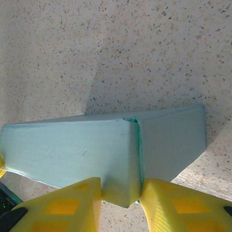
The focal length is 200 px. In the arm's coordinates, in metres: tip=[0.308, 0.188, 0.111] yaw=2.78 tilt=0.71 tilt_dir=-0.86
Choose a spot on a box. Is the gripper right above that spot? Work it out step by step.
Box: pixel (71, 147)
Spot straight below the gripper: (124, 186)
Offset right in the image: about -0.037 m
Offset up in the image: about 0.013 m
Image right, in the arm's axes = (cos(yaw), sin(yaw)) = (cos(2.78), sin(2.78)) = (-0.935, 0.354)
Image up, in the arm's axes = (-sin(yaw), cos(yaw)) = (-0.354, -0.935)
Move = offset right * image right + offset up * image up = -0.037 * (-0.935, 0.354) + 0.013 * (-0.354, -0.935) = (0.030, -0.025) m
Target = tip + move = (0.308, 0.188) + (0.030, -0.025) = (0.338, 0.163) m
Length of the move = sqrt(0.030^2 + (-0.025)^2) = 0.039 m
Lined up (within 0.02 m)? 0.039 >= 0.02, so no
